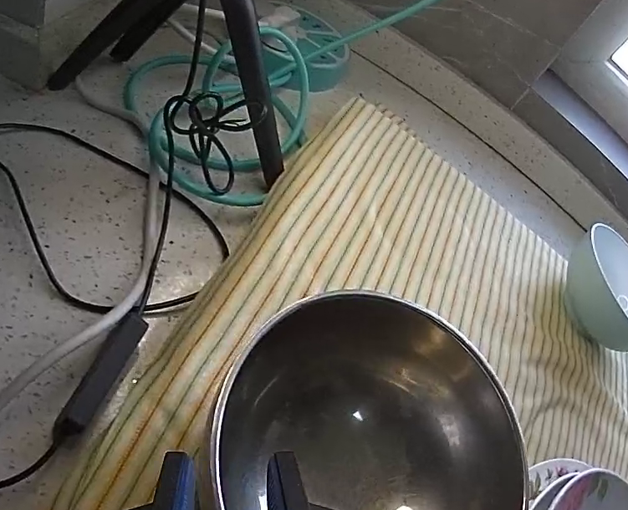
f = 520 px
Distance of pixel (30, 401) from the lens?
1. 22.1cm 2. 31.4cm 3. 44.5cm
1.
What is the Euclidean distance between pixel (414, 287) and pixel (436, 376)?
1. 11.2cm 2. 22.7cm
1.
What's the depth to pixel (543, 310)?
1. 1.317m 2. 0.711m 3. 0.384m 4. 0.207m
3.
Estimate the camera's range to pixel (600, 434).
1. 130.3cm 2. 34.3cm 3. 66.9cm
2.
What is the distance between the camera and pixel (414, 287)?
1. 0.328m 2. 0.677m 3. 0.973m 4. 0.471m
1.
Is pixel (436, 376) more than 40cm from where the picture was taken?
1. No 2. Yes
1.
